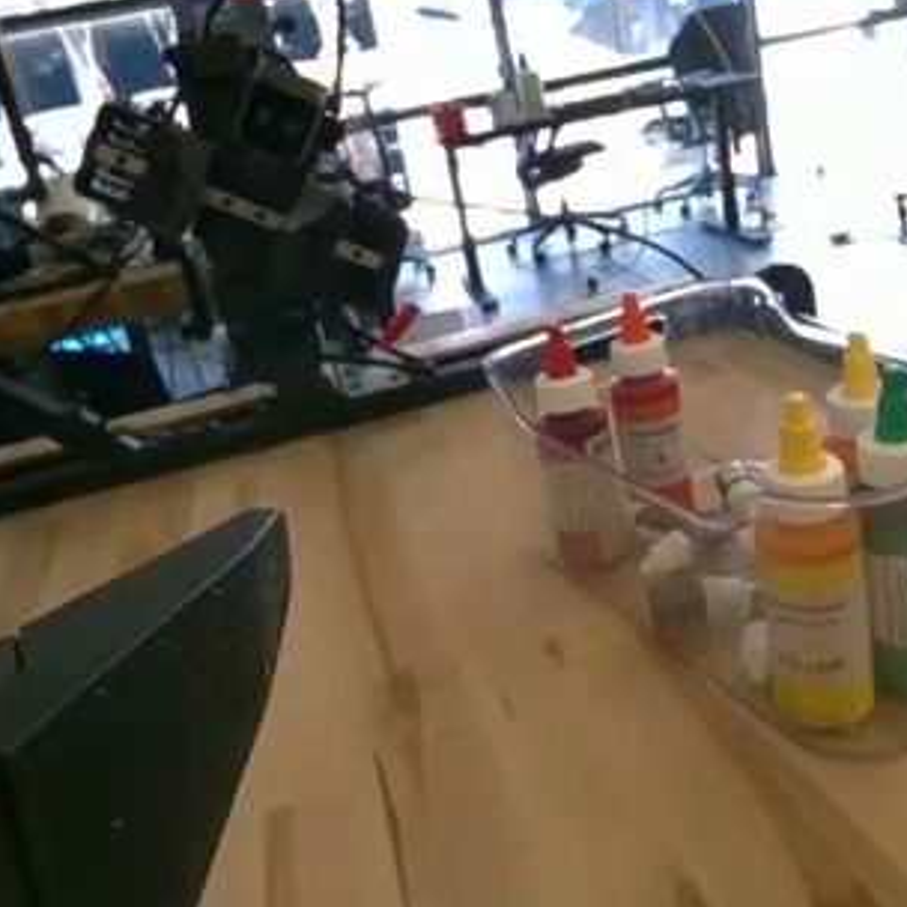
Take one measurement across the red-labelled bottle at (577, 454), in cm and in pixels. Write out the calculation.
Actual size ≈ 12.2 cm
Edge pixels: (554, 326), (599, 567)
Size in the image = √((599 - 554)² + (567 - 326)²) = 245 px
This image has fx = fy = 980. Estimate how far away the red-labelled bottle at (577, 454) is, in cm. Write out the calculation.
Depth = focal length · actual size / size in the image = 980 · 12.2 / 245 = 48.8 cm
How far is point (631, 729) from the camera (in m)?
0.368
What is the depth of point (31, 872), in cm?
6.0
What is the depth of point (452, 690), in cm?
41.0
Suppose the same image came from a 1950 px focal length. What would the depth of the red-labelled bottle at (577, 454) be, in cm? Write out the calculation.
Depth = focal length · actual size / size in the image = 1950 · 12.2 / 245 = 97.1 cm
